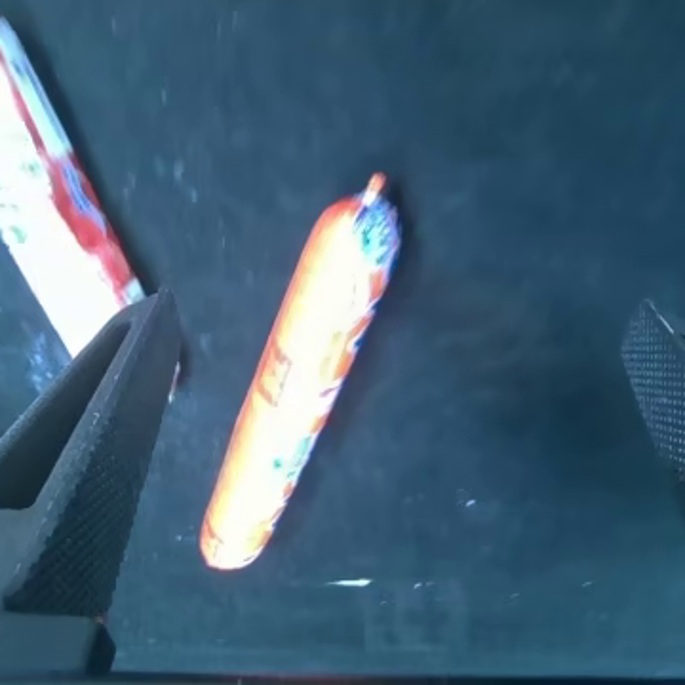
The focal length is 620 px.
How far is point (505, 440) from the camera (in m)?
0.240
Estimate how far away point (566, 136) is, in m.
0.184
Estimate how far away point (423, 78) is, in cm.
18.0
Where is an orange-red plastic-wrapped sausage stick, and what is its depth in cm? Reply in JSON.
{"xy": [341, 278], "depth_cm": 18.8}
